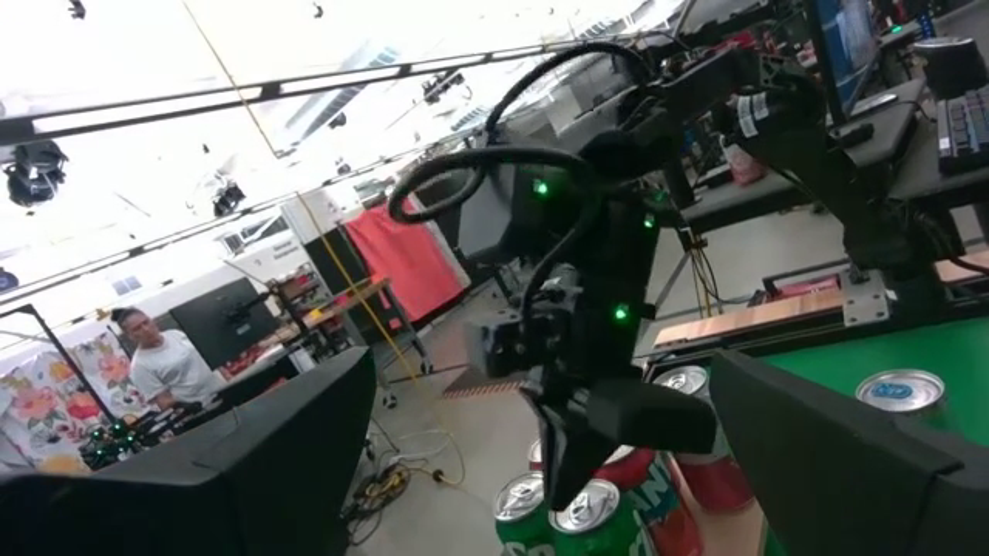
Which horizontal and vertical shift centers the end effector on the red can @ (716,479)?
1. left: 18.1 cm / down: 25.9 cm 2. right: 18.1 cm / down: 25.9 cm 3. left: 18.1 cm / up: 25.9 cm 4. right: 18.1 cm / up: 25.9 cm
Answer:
2. right: 18.1 cm / down: 25.9 cm
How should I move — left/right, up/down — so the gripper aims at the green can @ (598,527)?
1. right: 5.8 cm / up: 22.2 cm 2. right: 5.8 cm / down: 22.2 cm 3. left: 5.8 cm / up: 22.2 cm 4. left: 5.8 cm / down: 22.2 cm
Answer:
2. right: 5.8 cm / down: 22.2 cm
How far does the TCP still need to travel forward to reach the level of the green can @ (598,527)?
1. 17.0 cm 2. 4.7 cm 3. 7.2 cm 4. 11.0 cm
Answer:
1. 17.0 cm
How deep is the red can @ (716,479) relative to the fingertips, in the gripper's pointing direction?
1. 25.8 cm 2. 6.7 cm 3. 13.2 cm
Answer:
1. 25.8 cm
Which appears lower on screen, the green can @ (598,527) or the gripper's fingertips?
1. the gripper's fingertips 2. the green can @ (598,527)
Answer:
2. the green can @ (598,527)
